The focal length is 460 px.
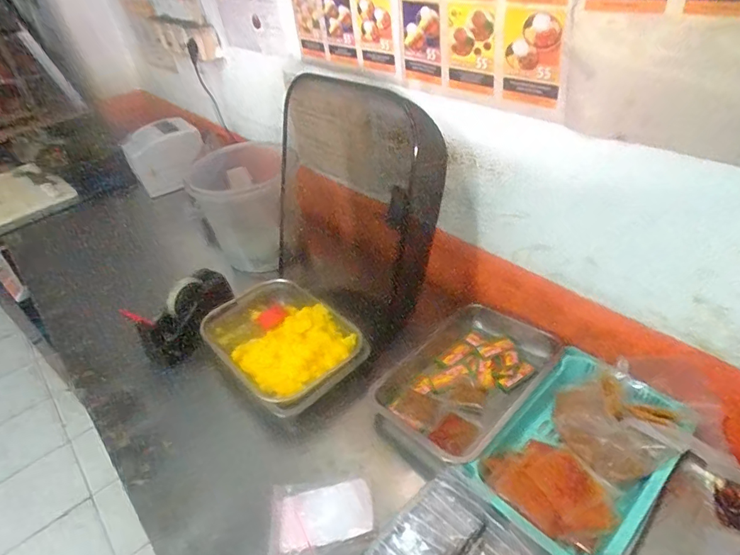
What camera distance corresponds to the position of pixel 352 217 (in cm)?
105.5

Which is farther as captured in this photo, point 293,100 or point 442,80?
point 293,100

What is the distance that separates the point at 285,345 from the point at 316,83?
0.48m

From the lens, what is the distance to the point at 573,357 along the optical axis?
0.74 m

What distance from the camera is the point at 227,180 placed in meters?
1.15

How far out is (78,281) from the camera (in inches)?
56.73

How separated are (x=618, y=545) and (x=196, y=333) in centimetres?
75.1

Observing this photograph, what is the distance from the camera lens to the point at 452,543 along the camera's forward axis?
0.57 metres

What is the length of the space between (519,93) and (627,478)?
533 mm

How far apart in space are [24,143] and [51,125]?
193 millimetres

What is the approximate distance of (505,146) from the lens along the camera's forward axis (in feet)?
2.20

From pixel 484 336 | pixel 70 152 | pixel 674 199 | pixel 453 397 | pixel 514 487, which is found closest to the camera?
pixel 674 199

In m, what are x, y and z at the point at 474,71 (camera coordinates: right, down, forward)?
(0.147, -0.290, 0.647)

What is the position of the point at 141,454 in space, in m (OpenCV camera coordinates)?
(-0.363, 0.281, 0.730)

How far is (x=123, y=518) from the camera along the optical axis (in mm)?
1448

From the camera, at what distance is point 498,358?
786 mm

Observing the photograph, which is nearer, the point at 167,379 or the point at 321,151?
the point at 167,379

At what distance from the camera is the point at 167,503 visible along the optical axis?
0.68 meters

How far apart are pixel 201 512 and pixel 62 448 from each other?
1344 mm

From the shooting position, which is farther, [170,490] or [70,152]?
[70,152]

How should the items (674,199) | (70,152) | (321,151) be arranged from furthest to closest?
(70,152), (321,151), (674,199)

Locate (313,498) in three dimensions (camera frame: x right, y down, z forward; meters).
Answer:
(-0.080, 0.313, 0.653)

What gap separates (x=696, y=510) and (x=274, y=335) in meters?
0.67
